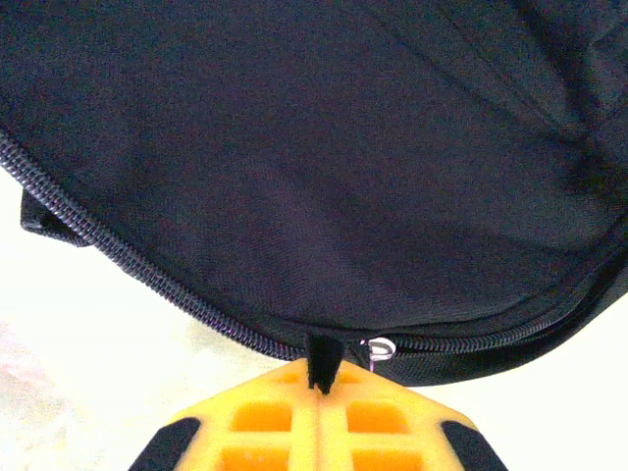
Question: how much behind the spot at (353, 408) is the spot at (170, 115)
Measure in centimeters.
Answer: Approximately 9.8 cm.

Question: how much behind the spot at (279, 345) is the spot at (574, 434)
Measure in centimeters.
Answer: Approximately 5.6 cm.

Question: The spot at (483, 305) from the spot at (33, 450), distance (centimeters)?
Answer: About 21.2 cm, straight-line.

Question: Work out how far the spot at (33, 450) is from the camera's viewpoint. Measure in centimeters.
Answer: About 16.4 cm.

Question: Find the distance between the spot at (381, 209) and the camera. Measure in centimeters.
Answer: Its depth is about 18.7 cm.

